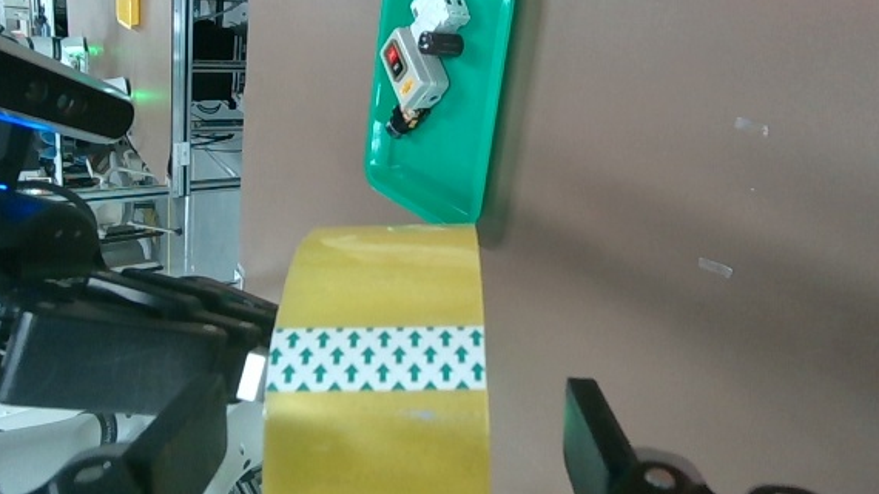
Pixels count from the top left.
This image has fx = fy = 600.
Are my fingertips within 65 mm of the tape at (381, 420)? (yes/no)
Yes
